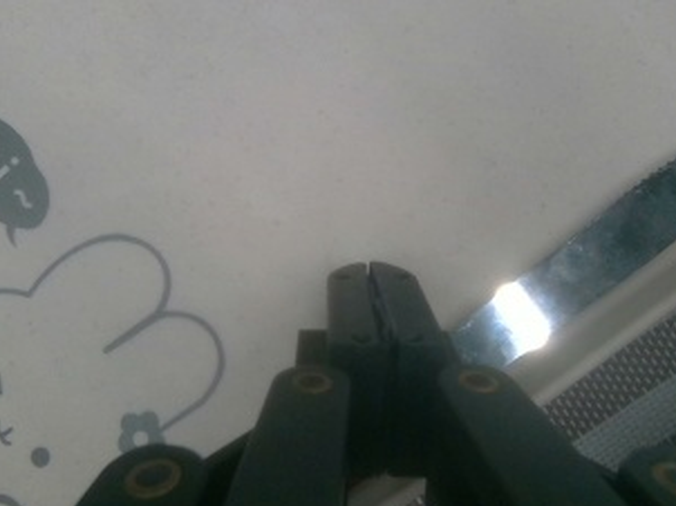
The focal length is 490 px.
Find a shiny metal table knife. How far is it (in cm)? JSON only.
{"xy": [668, 202], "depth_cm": 11.8}
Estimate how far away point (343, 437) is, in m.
0.058
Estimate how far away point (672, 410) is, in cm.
11.3
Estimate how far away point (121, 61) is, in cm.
12.2
